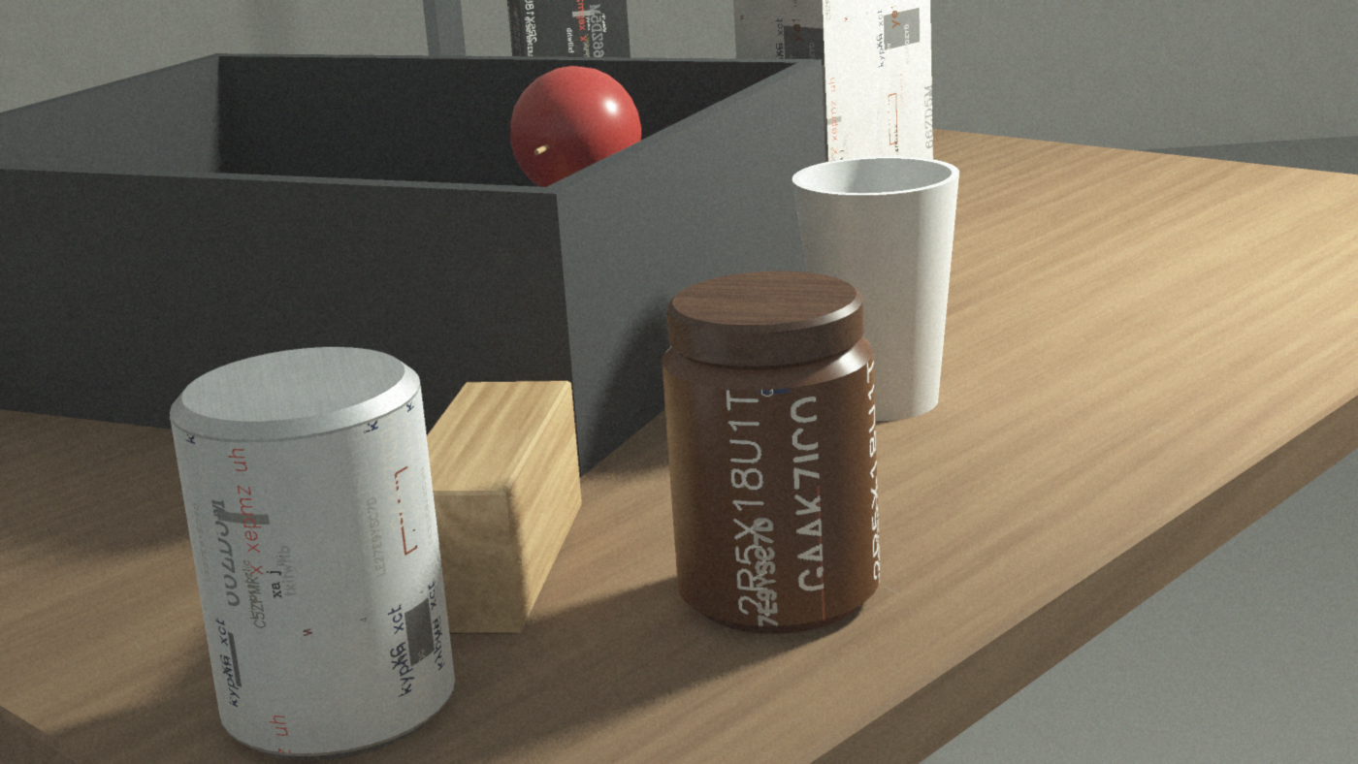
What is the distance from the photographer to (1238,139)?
4.381 m

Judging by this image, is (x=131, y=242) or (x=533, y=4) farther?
(x=533, y=4)

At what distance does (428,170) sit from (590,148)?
0.827 ft

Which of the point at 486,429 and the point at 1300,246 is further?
the point at 1300,246

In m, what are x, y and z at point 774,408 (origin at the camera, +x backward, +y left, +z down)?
(-0.577, -0.030, 0.008)

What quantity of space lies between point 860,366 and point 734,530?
0.068 meters

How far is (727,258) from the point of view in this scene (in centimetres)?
87.5

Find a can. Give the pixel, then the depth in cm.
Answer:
(315,550), 52.5 cm

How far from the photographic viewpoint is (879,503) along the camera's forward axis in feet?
2.321

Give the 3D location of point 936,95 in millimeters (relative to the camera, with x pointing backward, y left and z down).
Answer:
(-4339, -613, -683)

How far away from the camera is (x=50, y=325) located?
2.790 feet

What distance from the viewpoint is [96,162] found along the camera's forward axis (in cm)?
103.2

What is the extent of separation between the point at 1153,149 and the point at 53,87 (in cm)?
262.5

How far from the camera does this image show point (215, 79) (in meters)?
1.120

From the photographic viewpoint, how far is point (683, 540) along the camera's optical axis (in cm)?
61.4

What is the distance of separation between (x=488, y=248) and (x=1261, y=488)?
0.326 meters

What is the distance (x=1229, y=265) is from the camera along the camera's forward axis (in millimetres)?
979

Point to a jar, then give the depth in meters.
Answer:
(772, 450), 0.582 meters

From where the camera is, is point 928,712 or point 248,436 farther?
point 928,712
